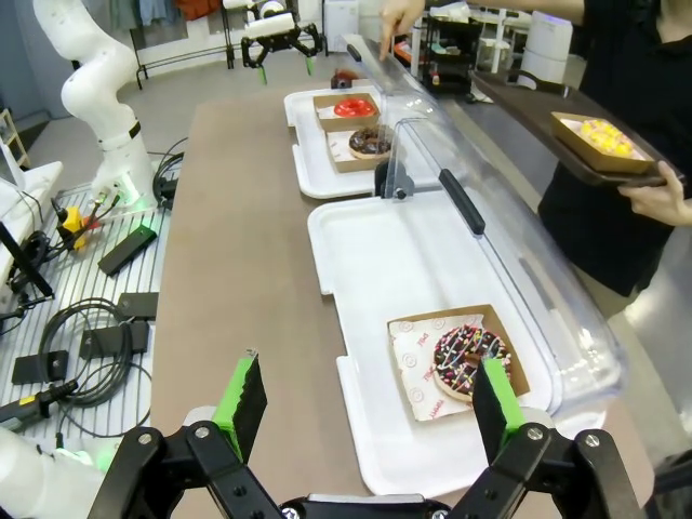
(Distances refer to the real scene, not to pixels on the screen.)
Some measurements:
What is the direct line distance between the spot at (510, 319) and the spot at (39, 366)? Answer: around 82.9 cm
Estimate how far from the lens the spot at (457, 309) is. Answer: around 47.6 cm
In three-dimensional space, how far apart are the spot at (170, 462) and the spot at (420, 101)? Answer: around 61.9 cm
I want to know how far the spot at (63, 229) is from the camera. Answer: around 76.5 cm
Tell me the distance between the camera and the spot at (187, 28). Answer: around 339.5 cm
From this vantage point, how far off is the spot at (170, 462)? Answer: around 9.5 cm
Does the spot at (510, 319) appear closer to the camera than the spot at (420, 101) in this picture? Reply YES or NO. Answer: YES
